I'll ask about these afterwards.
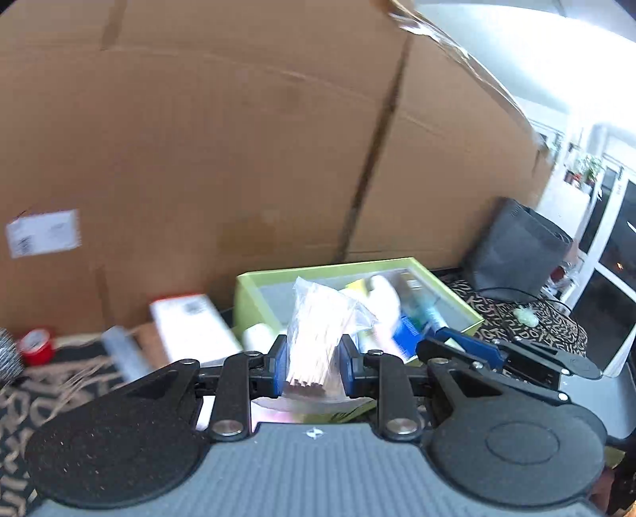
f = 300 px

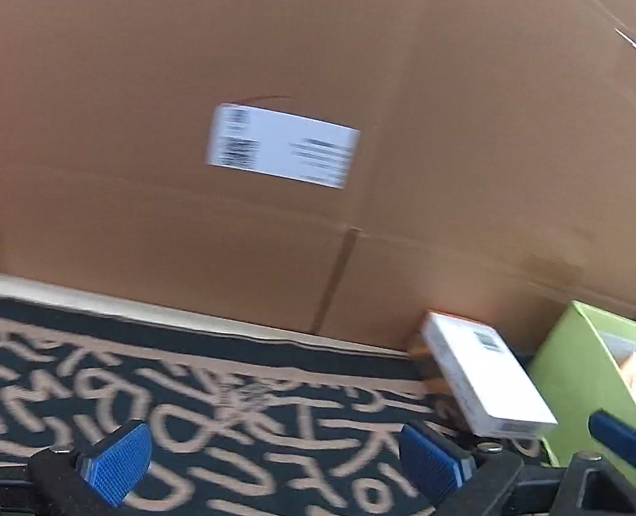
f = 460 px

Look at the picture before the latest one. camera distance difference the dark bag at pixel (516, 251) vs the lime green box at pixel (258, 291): 28.7 cm
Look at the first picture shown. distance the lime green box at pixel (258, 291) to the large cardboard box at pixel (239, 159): 14.5 cm
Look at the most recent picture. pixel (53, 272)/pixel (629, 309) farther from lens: pixel (629, 309)
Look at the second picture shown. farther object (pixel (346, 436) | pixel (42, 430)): pixel (346, 436)
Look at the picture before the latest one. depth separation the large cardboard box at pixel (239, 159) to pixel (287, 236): 9.4 cm
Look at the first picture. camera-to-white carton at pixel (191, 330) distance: 29.0 cm
